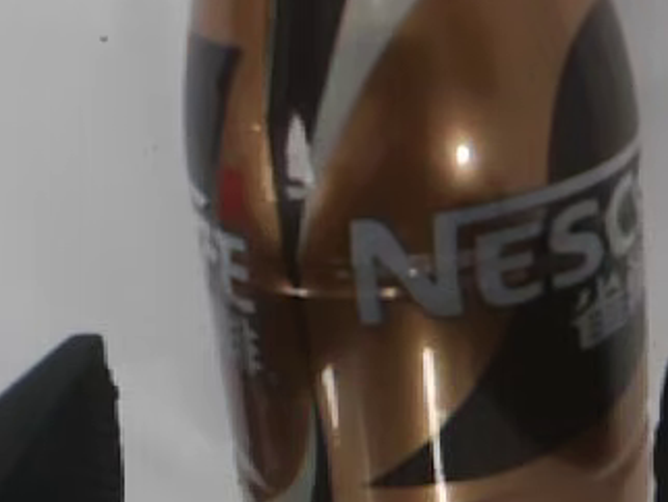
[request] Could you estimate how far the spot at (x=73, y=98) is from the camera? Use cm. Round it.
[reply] The depth is 16 cm.
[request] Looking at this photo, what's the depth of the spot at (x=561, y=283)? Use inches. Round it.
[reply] It's roughly 4 in from the lens.
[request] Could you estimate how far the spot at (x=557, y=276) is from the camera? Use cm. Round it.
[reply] 11 cm, roughly.
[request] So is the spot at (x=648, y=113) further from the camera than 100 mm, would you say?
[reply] yes
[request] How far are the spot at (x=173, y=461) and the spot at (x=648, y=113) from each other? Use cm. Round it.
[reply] I'd say 11 cm.
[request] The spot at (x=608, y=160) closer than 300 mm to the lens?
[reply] yes
